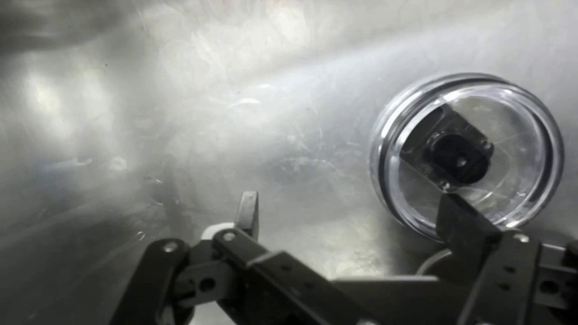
From the viewpoint of this photo, the point at (410, 58) is 6.4 inches away.
The camera is separated from the point at (125, 57) by 6.9 inches.
The Euclidean distance from the point at (264, 207) to the point at (410, 58) measures 4.3 inches.
